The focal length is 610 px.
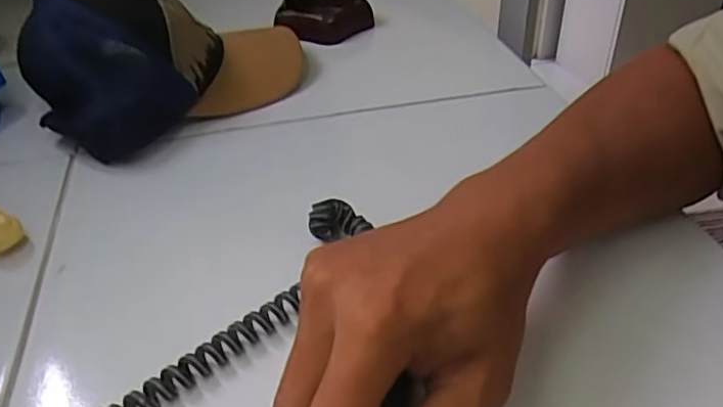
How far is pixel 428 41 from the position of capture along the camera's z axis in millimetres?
1359

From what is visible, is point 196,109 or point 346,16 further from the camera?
point 346,16

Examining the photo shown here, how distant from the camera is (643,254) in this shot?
1.174ft

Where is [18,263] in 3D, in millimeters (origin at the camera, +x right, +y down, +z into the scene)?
(-215, 38, 377)

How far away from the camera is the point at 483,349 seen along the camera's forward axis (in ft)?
0.757

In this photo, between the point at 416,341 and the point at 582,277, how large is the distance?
0.515 feet

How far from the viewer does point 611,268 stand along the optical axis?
34.8cm

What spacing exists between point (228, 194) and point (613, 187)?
1.051 feet

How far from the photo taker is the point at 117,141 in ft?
1.517

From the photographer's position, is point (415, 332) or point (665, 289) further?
point (665, 289)

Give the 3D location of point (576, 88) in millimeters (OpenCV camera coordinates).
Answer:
(929, -496, 2671)

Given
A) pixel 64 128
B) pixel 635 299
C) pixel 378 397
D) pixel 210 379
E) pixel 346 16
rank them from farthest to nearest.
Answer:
pixel 346 16 > pixel 64 128 > pixel 635 299 > pixel 210 379 > pixel 378 397

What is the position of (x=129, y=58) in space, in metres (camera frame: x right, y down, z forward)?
(-0.177, -0.110, 0.463)

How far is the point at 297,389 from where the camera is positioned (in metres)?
0.236

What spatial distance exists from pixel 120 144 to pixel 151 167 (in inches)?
1.14

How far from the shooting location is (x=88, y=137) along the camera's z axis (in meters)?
0.452

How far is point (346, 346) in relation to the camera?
0.711 feet

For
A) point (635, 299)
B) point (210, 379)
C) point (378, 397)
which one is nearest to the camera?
point (378, 397)

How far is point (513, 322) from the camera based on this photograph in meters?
0.247

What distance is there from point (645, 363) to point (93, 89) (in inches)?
15.85

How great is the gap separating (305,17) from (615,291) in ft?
1.382

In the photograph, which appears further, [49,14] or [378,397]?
[49,14]

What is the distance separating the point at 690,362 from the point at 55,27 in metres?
0.475
